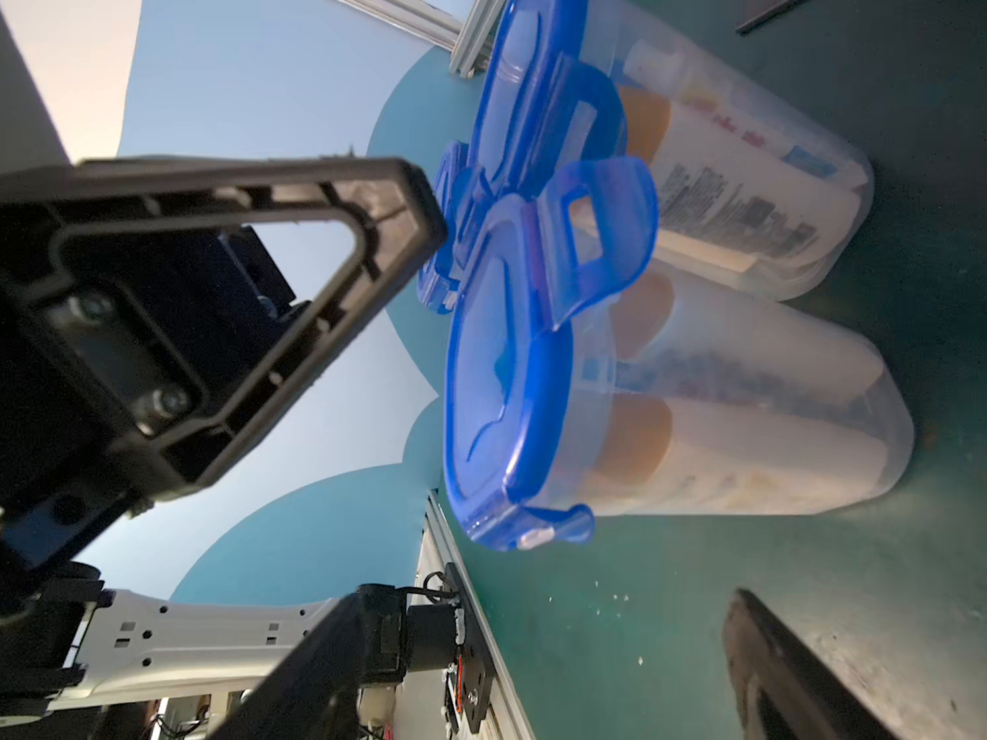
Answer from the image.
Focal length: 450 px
Input: Compute the x-y correction (gripper frame, no approach) needed to point the gripper at the lid seen at (528,285). Round it.
Output: Left by 0 centimetres and up by 6 centimetres
Input: How far does the TCP still need to travel forward to reach the level of the lid seen at (528,285)? Round it.
Output: Roughly 3 centimetres
